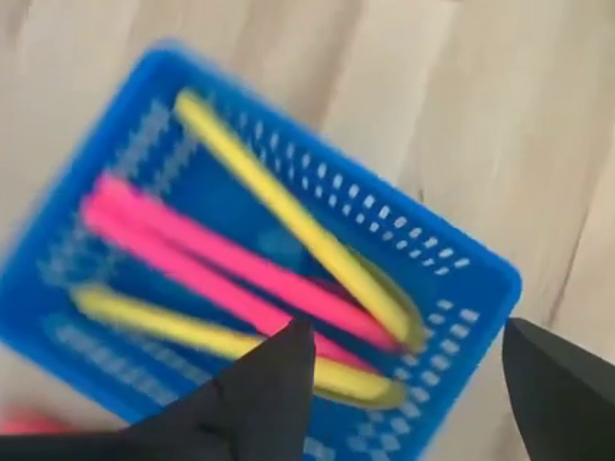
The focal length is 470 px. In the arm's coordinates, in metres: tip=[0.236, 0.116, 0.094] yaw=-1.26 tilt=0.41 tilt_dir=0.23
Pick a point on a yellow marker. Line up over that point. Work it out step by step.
Yellow marker: pixel (193, 111)
Where the gripper would land: (386, 315)
Offset right in the image ≈ -0.071 m
Offset up in the image ≈ 0.075 m
Image right, in the arm's axes = (cos(yaw), sin(yaw)) = (cos(-1.26), sin(-1.26)) = (0.306, -0.952)
Image up, in the arm's axes = (-sin(yaw), cos(yaw)) = (0.952, 0.306)
Move = offset right · image right + offset up · image up = -0.071 · (0.306, -0.952) + 0.075 · (0.952, 0.306) = (0.050, 0.091) m
Goal = tip + move = (0.236, 0.116) + (0.050, 0.091) = (0.286, 0.207) m
Distance to move = √(0.050² + 0.091²) = 0.104 m
Lined up to begin with (within 0.02 m)? 0.104 ≥ 0.02, so no
